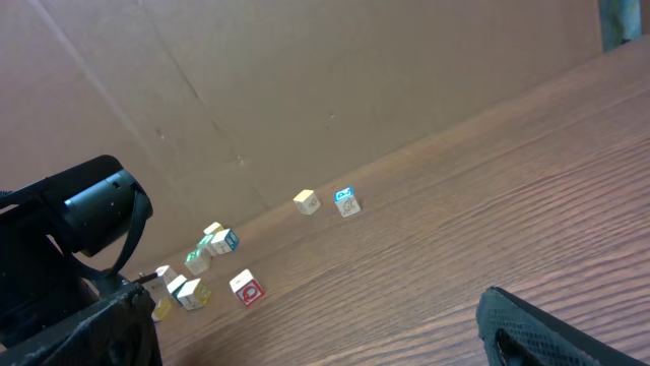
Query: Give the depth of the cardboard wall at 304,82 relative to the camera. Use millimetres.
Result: 570
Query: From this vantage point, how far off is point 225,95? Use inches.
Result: 22.6
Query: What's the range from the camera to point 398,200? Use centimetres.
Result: 47.3
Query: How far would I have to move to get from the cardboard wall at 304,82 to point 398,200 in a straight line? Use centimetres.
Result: 26.2
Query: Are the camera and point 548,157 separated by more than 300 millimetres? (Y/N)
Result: Y
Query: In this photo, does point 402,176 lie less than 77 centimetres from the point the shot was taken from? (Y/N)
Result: Y
